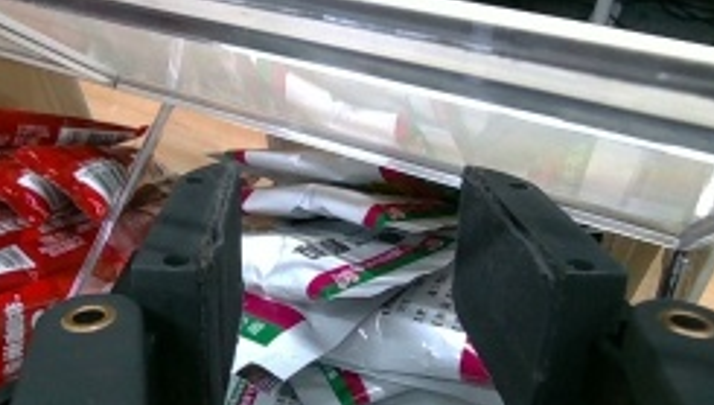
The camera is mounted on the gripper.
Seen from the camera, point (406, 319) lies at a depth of 14.7cm.
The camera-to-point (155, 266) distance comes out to 6.9cm.
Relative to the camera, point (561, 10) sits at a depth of 185.9cm.
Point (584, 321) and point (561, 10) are 195.2cm apart.
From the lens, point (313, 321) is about 14.6cm away.
